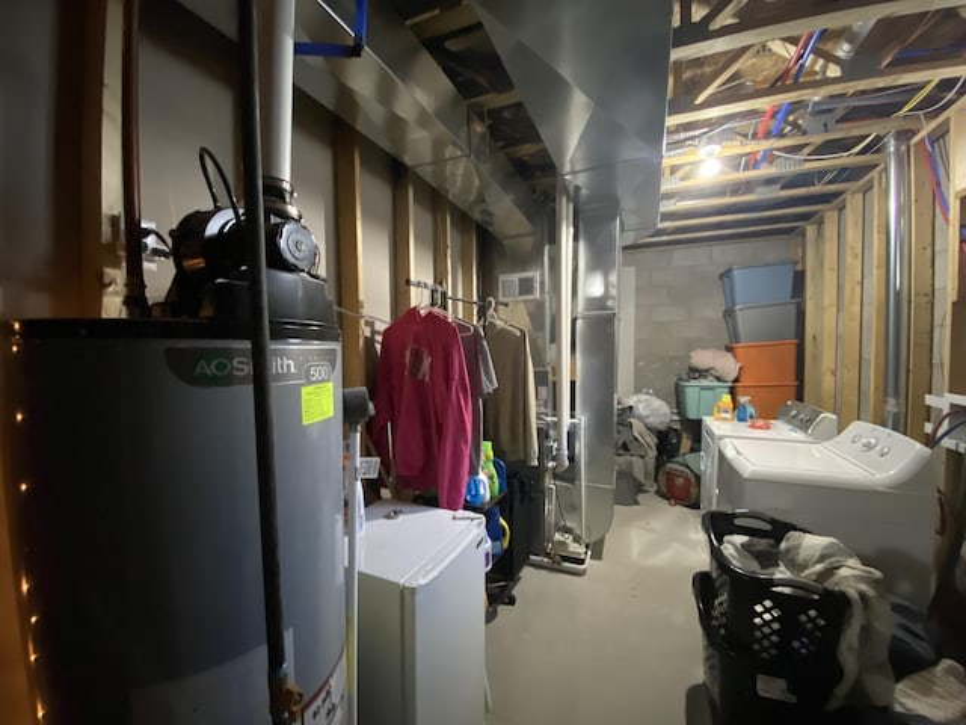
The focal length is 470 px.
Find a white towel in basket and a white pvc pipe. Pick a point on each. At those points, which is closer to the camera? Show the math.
White towel in basket: pixel (858, 617), depth ≈ 124.8 cm
White pvc pipe: pixel (565, 320), depth ≈ 229.5 cm
Comparison: 124.8 < 229.5
Closer: white towel in basket
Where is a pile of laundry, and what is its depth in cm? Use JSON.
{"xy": [640, 443], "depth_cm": 332.2}
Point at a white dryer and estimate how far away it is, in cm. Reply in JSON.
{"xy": [846, 496], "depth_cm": 165.2}
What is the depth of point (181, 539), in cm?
75.6
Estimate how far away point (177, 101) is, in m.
1.205
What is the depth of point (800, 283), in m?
3.506
